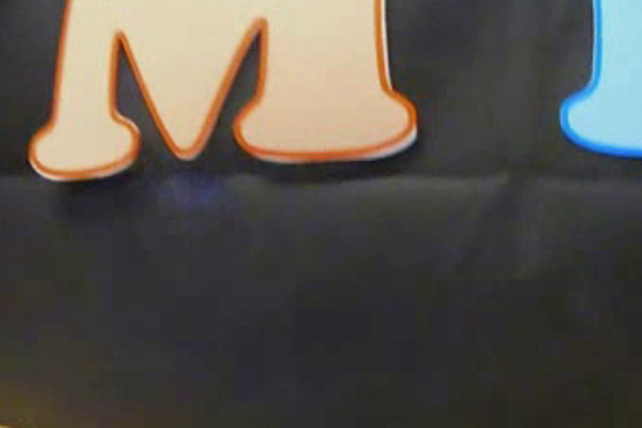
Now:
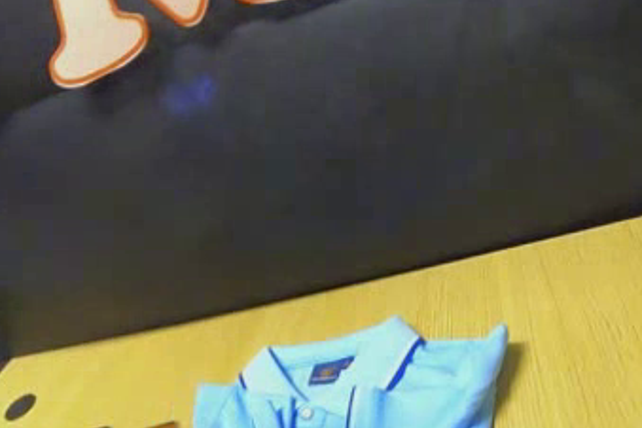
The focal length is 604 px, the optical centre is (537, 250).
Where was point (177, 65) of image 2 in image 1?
[158, 194]
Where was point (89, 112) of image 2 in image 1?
[60, 208]
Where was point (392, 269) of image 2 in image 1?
out of view
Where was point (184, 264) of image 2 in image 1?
[112, 398]
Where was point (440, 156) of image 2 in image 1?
[408, 375]
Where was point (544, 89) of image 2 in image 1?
[540, 330]
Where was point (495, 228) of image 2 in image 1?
out of view
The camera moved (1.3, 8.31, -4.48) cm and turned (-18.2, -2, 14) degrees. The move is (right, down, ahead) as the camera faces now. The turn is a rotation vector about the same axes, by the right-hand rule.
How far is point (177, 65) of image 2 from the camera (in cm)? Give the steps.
Same point in image 1: (158, 194)
Lens distortion: too large to triangulate
Depth by eye ~ 46.1 cm
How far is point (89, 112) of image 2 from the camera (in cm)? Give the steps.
Same point in image 1: (60, 208)
Lens distortion: too large to triangulate
Depth by eye ~ 45.5 cm
